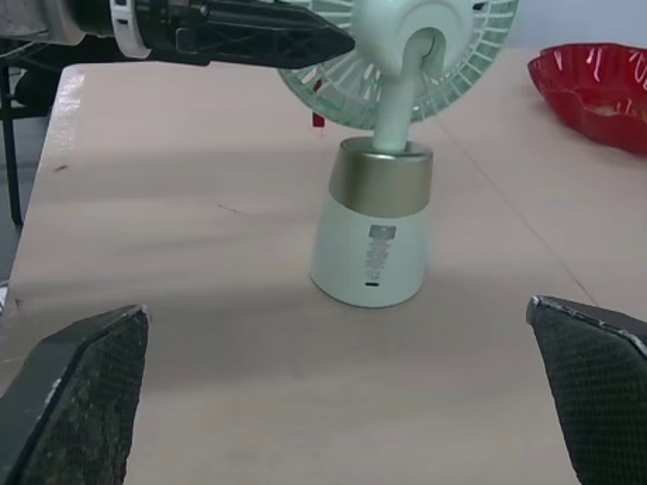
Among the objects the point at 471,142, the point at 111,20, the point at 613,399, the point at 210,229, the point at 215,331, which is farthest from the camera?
the point at 471,142

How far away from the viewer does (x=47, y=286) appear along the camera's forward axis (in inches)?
13.49

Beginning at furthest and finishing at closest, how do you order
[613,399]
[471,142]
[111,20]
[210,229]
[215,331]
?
1. [471,142]
2. [210,229]
3. [215,331]
4. [111,20]
5. [613,399]

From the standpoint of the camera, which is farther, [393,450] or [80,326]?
[393,450]

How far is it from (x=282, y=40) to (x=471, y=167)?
0.920 feet

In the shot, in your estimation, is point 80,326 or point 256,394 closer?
point 80,326

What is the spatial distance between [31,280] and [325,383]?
20.2cm

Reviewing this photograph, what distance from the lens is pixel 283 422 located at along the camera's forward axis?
28.0 cm

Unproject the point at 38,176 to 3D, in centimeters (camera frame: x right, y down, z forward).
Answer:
(-23.1, -5.4, 43.7)

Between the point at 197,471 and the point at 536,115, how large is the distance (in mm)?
502

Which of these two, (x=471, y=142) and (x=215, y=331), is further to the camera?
(x=471, y=142)

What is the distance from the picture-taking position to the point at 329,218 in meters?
0.34

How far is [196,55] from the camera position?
0.27 m

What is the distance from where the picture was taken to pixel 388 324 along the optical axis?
0.34m

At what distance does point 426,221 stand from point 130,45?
194mm

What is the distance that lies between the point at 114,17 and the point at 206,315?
0.17 metres

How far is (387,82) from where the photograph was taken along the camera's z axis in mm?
287

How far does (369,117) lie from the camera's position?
314 mm

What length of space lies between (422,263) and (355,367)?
8.5 cm

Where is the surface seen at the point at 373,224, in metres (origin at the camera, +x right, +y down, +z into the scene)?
(0.029, -0.011, 0.322)

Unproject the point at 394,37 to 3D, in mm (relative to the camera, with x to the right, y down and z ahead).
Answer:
(33, -95, 260)

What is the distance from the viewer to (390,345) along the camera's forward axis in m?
0.33

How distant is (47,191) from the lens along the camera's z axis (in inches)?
16.60
